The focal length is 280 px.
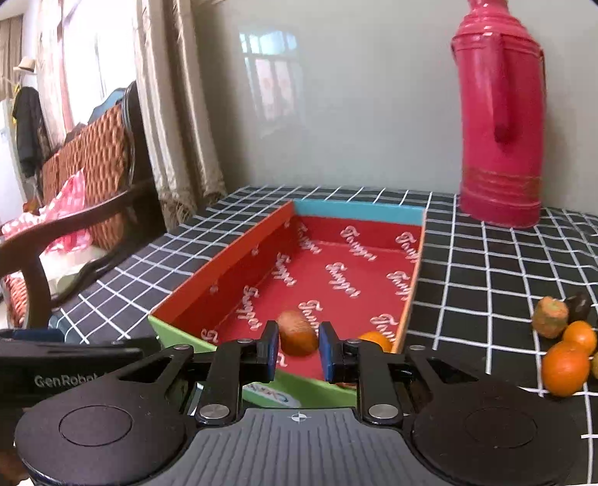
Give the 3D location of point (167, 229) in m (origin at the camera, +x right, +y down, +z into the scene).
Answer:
(-0.353, -0.040, 0.715)

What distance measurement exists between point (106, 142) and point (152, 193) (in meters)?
0.30

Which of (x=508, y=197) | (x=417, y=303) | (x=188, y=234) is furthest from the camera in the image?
(x=188, y=234)

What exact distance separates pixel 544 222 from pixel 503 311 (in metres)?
0.26

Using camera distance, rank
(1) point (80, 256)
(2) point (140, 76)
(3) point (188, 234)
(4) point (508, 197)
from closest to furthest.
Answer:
(4) point (508, 197)
(3) point (188, 234)
(2) point (140, 76)
(1) point (80, 256)

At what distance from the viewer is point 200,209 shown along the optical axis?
0.69 meters

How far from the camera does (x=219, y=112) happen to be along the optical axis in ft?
2.21

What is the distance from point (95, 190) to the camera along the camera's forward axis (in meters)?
0.82

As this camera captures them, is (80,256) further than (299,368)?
Yes

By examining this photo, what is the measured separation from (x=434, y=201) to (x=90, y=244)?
1057mm

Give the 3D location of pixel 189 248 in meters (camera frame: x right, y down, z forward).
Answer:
(-0.165, 0.007, 0.414)

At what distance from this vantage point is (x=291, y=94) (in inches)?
22.33

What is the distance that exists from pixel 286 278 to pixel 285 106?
0.44 meters

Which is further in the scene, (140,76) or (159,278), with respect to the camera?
(140,76)

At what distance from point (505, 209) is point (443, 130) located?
0.20 meters

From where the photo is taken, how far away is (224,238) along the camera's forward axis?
42.7 centimetres

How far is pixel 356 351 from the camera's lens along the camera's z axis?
0.09m

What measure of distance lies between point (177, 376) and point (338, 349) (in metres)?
0.06

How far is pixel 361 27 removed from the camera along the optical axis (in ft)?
1.42

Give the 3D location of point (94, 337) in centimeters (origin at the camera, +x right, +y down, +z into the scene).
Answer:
(-22.5, 10.0, 24.6)

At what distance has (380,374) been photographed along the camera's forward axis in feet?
0.24

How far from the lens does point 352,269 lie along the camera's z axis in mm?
301

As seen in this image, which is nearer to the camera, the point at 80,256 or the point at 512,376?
the point at 512,376
